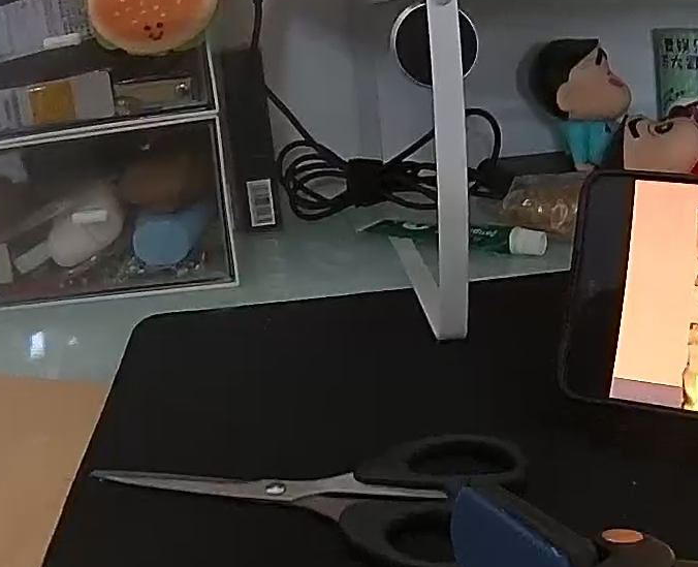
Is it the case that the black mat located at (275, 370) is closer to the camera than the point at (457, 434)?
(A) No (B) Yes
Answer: A
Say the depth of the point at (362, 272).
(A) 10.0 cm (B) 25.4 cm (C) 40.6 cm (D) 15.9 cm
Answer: C
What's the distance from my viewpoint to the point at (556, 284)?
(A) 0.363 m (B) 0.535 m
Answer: A
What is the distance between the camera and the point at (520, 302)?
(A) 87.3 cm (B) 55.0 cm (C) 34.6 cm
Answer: C
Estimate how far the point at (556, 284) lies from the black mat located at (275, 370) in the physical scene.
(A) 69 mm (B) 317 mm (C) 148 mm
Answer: C
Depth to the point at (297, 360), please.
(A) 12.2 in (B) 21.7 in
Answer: A
